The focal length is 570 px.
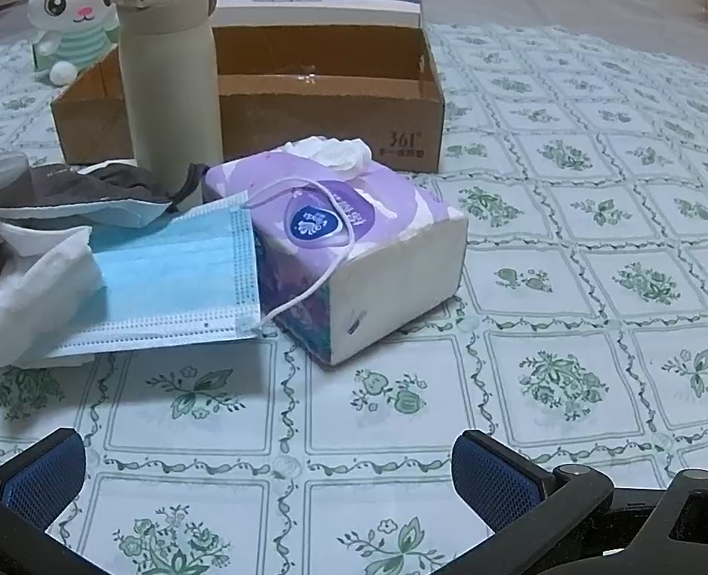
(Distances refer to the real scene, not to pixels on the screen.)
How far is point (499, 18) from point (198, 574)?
0.936 meters

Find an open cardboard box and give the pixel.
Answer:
(323, 93)

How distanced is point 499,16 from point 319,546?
91.7 centimetres

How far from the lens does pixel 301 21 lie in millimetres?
679

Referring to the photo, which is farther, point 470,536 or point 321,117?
point 321,117

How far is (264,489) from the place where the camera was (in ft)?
0.804

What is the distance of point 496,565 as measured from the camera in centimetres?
7.0

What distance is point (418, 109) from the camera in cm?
42.7

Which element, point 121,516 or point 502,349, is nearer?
point 121,516

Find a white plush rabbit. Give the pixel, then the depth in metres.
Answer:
[70, 10], 0.571 metres

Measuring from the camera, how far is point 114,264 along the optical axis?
0.281 m

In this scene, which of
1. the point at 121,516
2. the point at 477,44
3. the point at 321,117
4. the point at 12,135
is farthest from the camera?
the point at 477,44

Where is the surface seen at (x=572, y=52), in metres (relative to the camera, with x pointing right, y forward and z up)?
(0.331, 0.738, 0.341)

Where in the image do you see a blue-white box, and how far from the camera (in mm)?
(316, 0), 693 mm

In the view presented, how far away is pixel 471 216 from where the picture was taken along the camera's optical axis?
0.414m

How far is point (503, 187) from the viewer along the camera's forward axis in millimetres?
450

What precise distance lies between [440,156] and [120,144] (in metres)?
0.278

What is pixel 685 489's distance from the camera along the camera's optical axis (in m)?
0.083

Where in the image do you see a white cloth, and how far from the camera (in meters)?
(28,297), 0.227 meters

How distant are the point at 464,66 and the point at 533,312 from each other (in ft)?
1.397

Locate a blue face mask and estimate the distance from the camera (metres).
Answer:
[175,282], 0.275 metres

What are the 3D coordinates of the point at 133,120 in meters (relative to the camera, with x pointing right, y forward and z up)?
(-0.152, 0.364, 0.119)

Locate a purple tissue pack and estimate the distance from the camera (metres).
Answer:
(347,244), 0.269 metres
